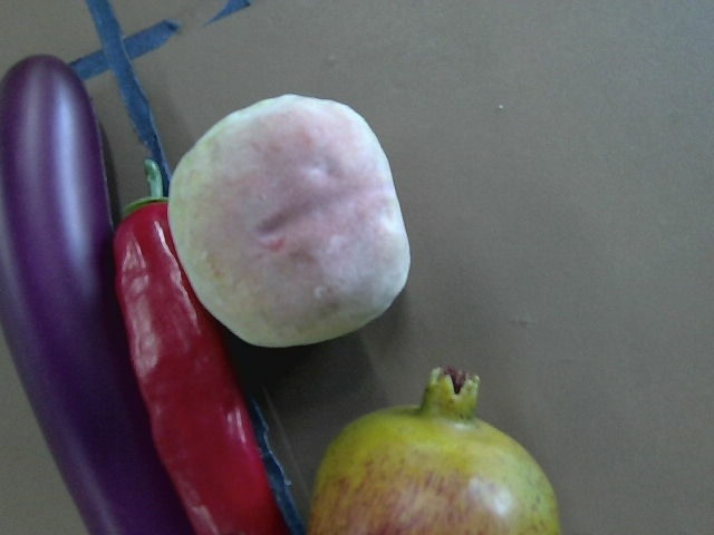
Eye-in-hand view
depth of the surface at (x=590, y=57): 20.0 cm
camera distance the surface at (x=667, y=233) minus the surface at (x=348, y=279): 5.2 cm
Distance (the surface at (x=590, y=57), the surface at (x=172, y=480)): 21.3 cm
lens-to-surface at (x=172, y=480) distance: 16.0 cm
